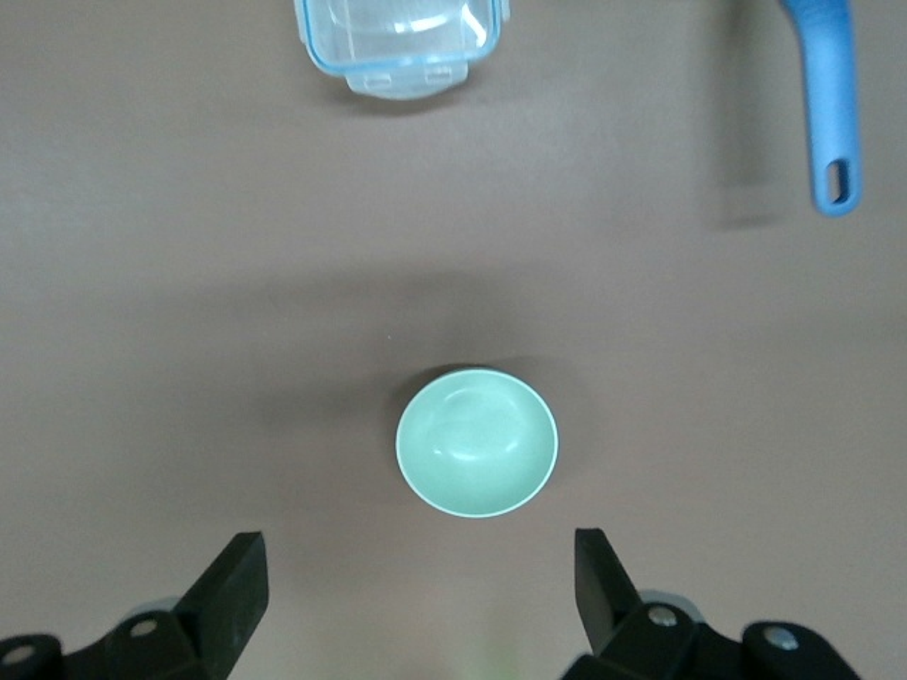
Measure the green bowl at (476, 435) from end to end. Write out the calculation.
True span ≈ 13.7 cm
Edges: (397, 443), (557, 443)
Span in the image = 557 - 397 = 160 px
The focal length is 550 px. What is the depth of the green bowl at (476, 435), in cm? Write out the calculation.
Depth = focal length × true span / span in the image = 550 × 13.7 / 160 = 47.1 cm
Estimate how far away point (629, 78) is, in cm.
42.8
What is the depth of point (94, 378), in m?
0.495
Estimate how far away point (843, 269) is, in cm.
46.6
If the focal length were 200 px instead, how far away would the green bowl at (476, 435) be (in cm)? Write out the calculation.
Depth = focal length × true span / span in the image = 200 × 13.7 / 160 = 17.1 cm
